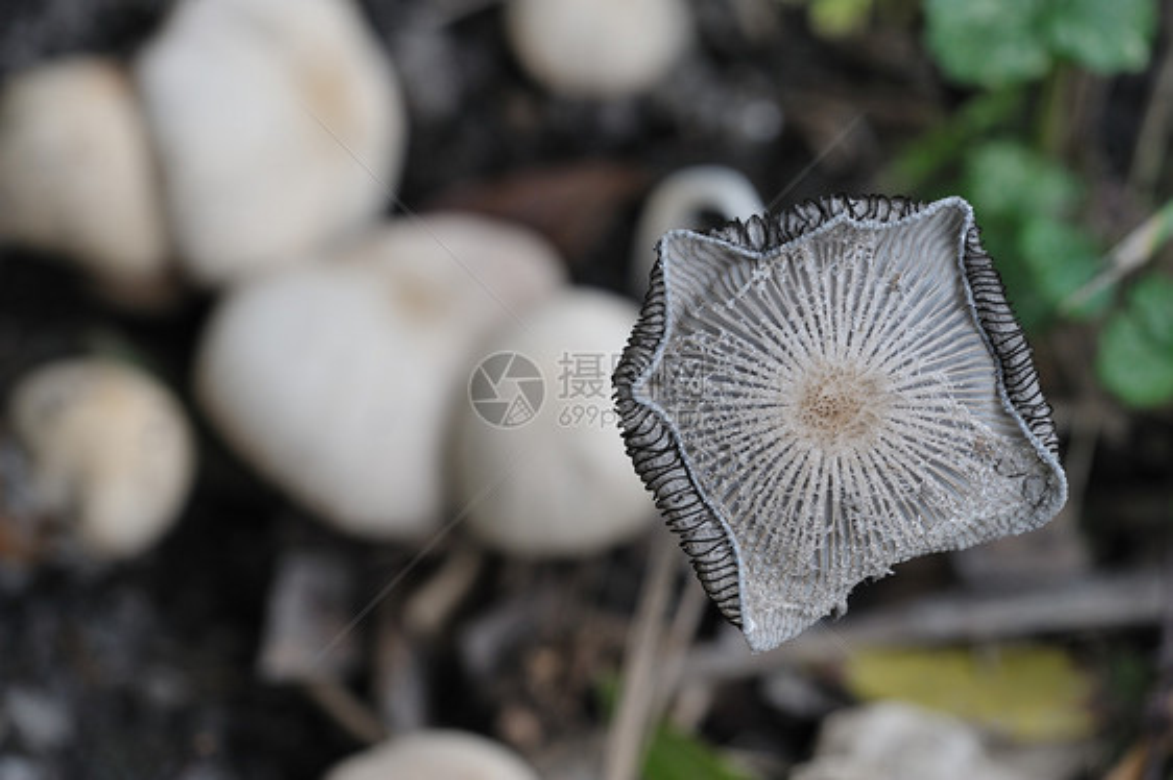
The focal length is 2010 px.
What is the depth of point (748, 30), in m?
0.275
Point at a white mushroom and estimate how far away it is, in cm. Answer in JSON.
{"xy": [364, 366], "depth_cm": 22.3}
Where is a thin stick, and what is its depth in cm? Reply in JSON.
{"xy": [956, 622], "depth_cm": 22.4}
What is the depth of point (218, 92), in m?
0.226
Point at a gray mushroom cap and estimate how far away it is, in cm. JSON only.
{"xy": [831, 405], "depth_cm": 14.4}
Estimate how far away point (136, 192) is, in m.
0.229
